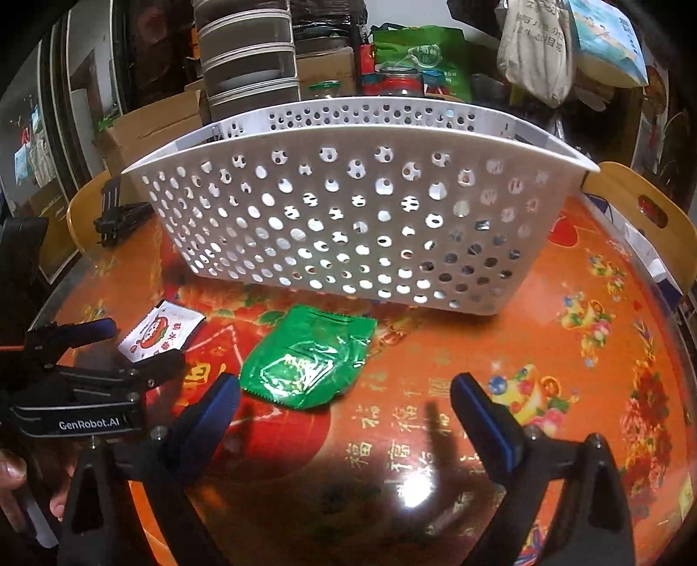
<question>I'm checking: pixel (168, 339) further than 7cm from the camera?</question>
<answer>yes</answer>
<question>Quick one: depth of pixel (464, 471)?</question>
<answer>The z-distance from the camera to pixel (464, 471) is 10.8cm.</answer>
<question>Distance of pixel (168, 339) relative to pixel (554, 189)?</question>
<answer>From pixel (554, 189) to pixel (168, 339) it is 25.3cm.</answer>
